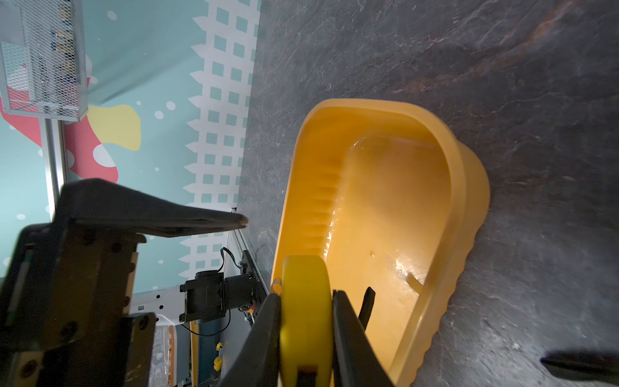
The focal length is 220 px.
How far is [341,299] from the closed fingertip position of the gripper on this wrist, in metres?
0.017

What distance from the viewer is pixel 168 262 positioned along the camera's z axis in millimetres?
716

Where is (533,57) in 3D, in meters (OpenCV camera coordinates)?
(0.130, -0.069, 0.123)

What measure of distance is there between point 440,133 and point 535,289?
0.330 ft

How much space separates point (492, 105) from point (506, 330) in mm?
129

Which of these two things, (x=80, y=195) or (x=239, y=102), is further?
(x=239, y=102)

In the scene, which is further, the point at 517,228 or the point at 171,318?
the point at 171,318

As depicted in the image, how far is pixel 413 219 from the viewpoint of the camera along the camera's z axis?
0.176 meters

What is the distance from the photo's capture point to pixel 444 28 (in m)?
0.166

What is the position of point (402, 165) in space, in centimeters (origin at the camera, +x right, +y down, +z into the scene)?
(8.4, -1.7, 18.7)

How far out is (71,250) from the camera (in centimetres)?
10.8

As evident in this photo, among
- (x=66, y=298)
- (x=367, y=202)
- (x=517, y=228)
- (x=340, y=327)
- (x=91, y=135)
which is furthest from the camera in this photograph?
(x=91, y=135)

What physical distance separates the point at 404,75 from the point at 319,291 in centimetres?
18.7

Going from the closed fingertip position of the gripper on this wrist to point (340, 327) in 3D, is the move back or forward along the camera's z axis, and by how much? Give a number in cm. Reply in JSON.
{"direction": "back", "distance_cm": 1.9}

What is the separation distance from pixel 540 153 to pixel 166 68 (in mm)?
691

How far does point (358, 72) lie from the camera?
243 millimetres

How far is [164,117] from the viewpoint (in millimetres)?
576

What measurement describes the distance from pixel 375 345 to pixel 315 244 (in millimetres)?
113

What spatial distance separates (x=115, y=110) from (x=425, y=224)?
0.685 metres

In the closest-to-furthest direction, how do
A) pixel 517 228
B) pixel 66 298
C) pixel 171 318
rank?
pixel 66 298
pixel 517 228
pixel 171 318

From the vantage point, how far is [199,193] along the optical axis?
68.7 centimetres

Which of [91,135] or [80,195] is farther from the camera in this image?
[91,135]

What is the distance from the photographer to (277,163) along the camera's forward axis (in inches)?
17.00

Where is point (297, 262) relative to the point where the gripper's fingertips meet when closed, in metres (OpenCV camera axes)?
(-0.004, -0.018, 0.006)

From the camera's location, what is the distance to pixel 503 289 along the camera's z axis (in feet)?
0.430

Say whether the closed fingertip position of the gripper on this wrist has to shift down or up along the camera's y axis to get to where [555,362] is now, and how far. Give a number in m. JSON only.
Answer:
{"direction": "down", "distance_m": 0.033}

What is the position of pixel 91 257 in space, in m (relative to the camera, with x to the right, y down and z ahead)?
(-0.116, 0.036, 0.117)
